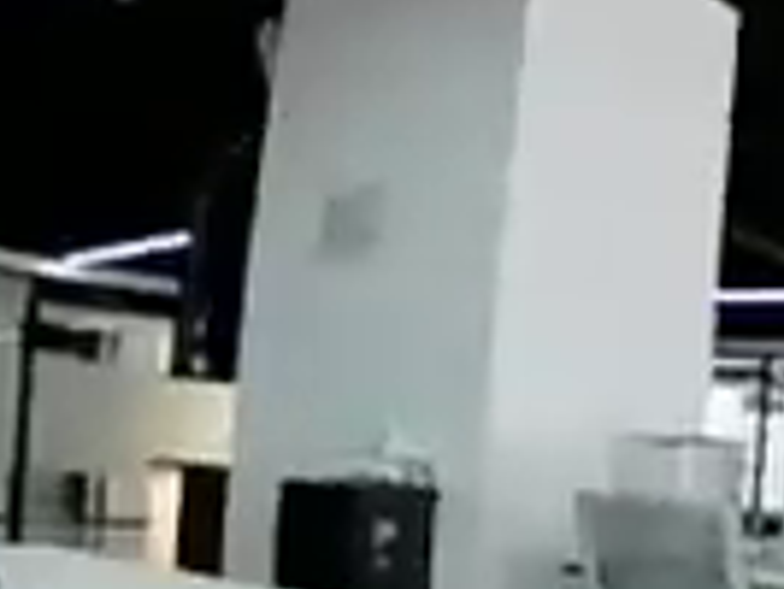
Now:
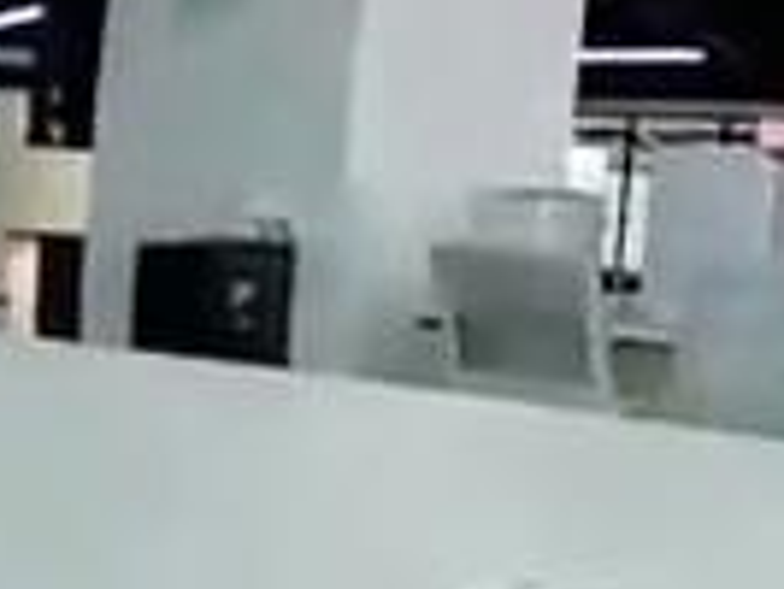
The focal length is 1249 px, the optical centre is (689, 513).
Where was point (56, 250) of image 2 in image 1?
[199, 480]
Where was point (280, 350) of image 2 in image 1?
out of view
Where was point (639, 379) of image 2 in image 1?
out of view
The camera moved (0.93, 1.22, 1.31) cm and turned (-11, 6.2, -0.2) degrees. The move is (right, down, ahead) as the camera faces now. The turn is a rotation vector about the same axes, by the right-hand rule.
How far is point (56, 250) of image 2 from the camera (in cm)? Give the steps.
In image 1: (199, 480)
Lens distortion: too large to triangulate
Depth ≈ 371.7 cm
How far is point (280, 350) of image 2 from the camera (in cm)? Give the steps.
In image 1: out of view, so can't triangulate
Depth ≈ 299.9 cm
